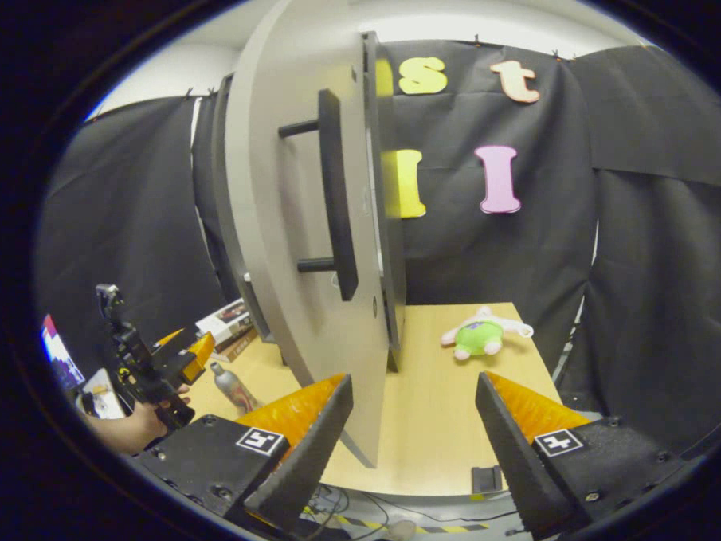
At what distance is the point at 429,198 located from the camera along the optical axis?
75.5 centimetres

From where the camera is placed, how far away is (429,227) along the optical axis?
2.585ft

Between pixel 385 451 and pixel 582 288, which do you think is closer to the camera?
pixel 385 451

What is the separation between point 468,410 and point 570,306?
2.119 feet

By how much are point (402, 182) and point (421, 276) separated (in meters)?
0.365

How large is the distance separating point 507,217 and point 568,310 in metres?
0.471

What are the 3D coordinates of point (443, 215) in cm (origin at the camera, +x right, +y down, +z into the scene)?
(25.5, -20.0, 75.9)

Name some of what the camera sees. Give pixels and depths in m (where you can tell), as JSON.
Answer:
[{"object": "green plush toy", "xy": [480, 336], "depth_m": 0.526}, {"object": "door", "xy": [283, 226]}, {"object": "bottle", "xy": [233, 390], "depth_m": 0.444}]

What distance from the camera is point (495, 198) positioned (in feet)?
2.223

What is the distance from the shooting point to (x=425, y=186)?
0.745 metres

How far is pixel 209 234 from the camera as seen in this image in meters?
1.085

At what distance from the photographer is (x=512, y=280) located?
2.452 feet

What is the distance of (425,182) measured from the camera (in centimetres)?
74.2

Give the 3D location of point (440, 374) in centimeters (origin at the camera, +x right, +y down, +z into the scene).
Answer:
(17.7, 27.4, 52.5)

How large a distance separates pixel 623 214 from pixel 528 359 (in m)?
0.573

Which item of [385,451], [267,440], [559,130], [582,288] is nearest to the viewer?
[267,440]

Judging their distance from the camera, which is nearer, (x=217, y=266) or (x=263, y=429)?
(x=263, y=429)

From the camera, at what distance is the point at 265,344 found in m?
0.713
